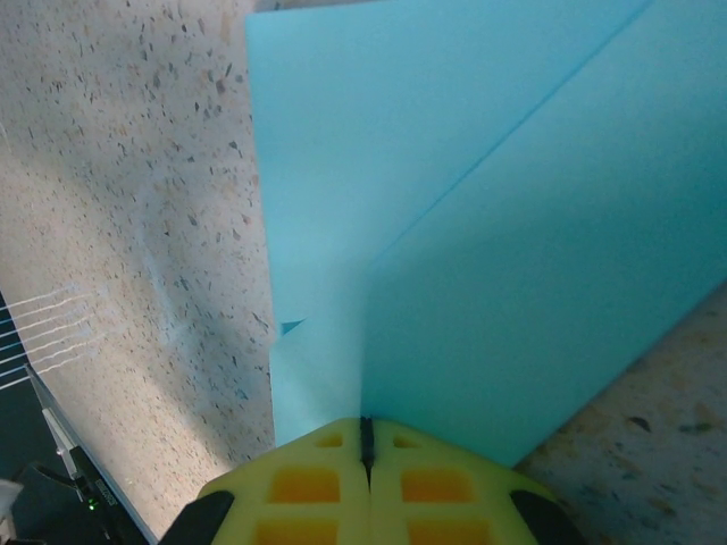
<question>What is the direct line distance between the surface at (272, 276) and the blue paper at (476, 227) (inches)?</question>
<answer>2.1</answer>
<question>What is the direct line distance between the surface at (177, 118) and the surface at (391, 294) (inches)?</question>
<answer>2.8</answer>
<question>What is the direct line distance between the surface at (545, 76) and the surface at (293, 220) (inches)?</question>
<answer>2.1</answer>
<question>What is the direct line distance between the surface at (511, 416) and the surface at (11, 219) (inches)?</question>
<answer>14.8</answer>
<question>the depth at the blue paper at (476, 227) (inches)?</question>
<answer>2.4</answer>
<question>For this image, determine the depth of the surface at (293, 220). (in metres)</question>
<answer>0.090</answer>
